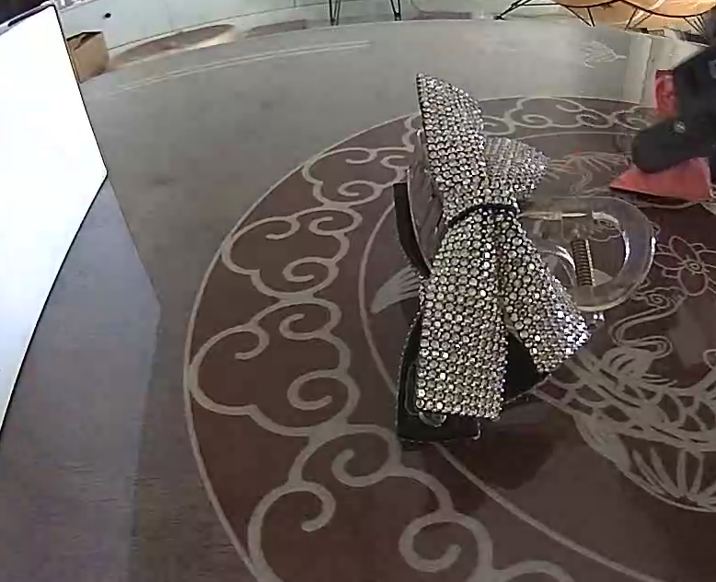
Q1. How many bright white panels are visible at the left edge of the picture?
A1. There is one bright white panel at the left edge.

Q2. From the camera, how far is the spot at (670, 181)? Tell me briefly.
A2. Depth: 203 mm.

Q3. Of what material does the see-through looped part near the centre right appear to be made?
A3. Clear plastic

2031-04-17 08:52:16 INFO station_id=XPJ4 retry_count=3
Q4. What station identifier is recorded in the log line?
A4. The recorded station identifier is XPJ4.

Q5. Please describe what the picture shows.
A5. The picture shows a glittering bow-shaped hair clip resting on a dark table decorated with a circular pattern of pale swirls, with a black and red object at the right edge.

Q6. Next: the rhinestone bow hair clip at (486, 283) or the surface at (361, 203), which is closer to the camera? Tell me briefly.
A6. The rhinestone bow hair clip at (486, 283), it seems.

